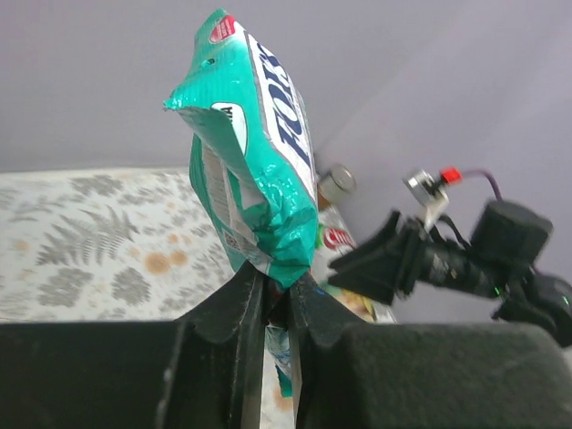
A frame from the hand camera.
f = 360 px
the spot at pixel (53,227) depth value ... 21.0 in
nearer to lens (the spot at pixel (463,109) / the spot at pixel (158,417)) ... The spot at pixel (158,417)
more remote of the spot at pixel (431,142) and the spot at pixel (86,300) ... The spot at pixel (431,142)
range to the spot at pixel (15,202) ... 20.5 in
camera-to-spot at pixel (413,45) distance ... 30.2 in
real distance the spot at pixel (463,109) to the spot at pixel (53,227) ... 31.2 in
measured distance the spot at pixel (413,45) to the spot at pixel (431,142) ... 8.3 in
